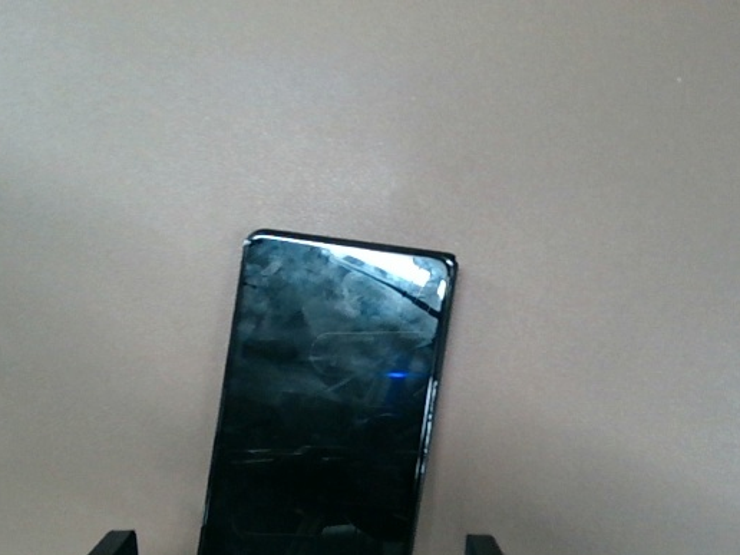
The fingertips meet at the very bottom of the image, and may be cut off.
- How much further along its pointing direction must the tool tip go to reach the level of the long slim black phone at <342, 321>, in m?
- 0.028 m.
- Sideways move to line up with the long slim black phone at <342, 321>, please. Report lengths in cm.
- Right 1.1 cm.
